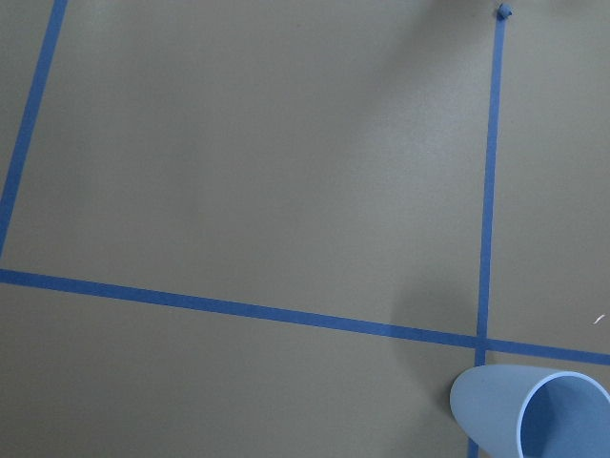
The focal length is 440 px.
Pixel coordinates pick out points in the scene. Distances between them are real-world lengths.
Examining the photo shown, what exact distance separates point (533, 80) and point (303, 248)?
28.9cm

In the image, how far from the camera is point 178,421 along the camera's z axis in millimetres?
338

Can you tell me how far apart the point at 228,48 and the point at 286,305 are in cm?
22.8

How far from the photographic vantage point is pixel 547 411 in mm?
339

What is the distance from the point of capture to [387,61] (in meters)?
0.413

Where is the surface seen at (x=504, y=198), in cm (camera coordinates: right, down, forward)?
(18.7, -3.1, 41.6)

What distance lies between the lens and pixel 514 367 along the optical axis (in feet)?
1.089

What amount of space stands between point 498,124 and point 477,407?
0.851ft

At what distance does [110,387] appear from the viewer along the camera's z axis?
33.3 cm

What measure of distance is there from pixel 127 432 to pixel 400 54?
396 mm

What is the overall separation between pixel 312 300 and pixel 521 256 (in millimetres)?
202

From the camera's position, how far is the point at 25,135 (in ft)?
1.136

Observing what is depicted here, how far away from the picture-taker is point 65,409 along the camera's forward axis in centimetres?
32.5

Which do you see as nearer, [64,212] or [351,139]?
[64,212]

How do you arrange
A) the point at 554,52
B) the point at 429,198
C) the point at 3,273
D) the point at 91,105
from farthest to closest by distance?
the point at 554,52
the point at 429,198
the point at 91,105
the point at 3,273

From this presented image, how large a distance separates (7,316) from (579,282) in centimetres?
48.8

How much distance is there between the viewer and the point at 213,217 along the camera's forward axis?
364mm

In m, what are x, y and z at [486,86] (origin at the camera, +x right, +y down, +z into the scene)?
(0.175, -0.141, 0.429)

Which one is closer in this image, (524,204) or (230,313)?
(230,313)

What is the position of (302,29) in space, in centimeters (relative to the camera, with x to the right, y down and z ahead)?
(-0.3, -18.4, 40.2)

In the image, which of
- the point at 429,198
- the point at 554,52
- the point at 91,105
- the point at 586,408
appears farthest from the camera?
the point at 554,52

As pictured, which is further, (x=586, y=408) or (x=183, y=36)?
(x=183, y=36)

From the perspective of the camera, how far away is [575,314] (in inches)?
16.23
